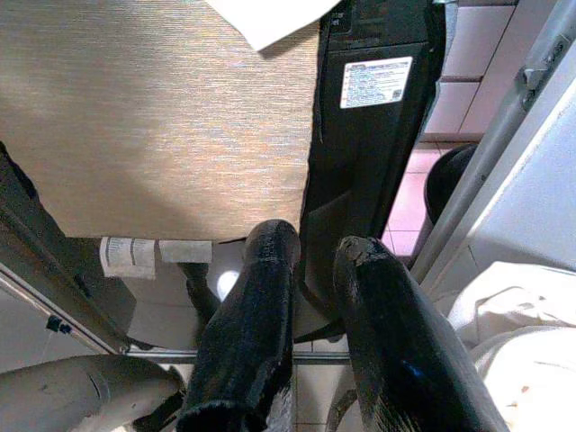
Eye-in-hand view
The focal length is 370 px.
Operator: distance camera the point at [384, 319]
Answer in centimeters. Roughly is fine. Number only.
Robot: 7
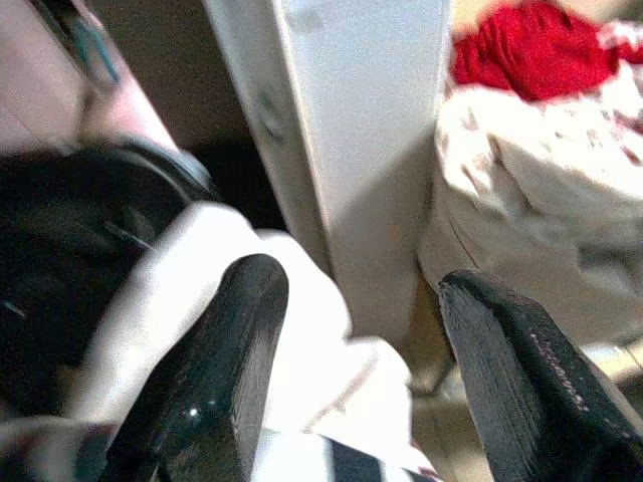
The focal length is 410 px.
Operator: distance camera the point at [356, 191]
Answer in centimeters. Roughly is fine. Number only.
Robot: 47
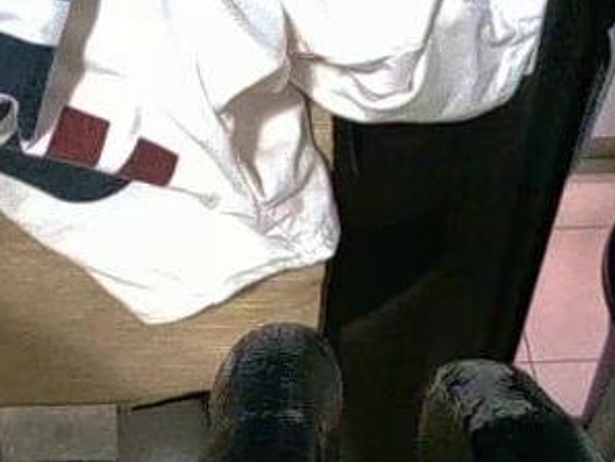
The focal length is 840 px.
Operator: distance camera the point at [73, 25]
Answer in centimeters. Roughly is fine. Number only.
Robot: 27
